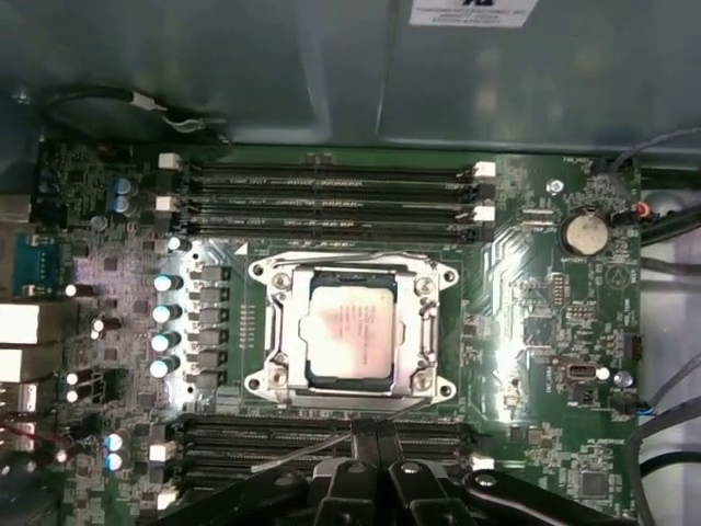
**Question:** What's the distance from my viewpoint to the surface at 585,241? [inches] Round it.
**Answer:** 8

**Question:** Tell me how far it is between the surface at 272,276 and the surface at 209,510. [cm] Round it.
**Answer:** 13

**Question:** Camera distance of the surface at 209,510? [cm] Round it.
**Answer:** 9

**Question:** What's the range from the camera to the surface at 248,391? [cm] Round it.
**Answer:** 21

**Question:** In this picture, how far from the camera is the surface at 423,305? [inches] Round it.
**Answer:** 8

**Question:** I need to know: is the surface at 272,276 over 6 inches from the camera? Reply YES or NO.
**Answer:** YES

